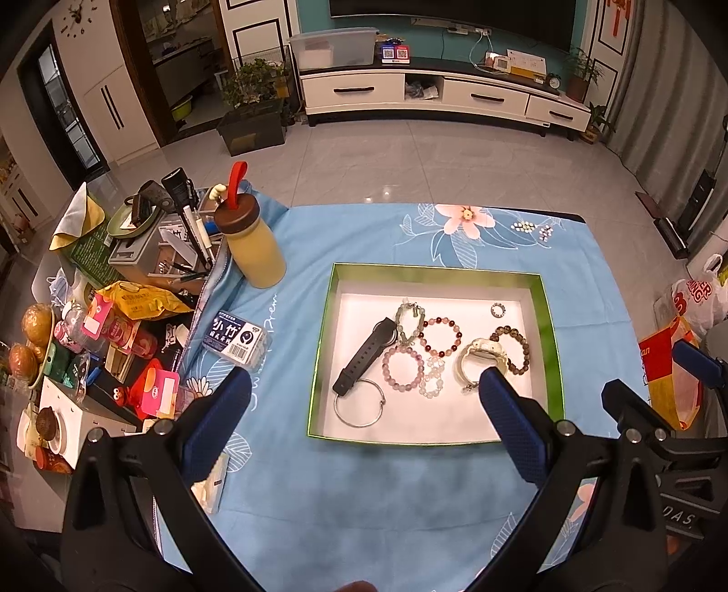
What's the depth of the spot at <318, 310> in this frame? Answer: Approximately 15.2 inches.
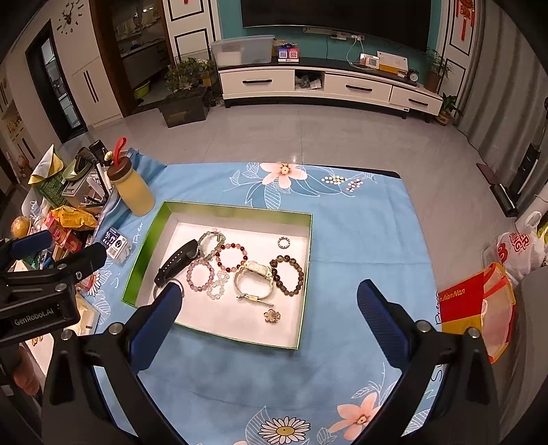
What's the depth of the spot at <173, 90> in this frame? Answer: Approximately 58.5 inches.
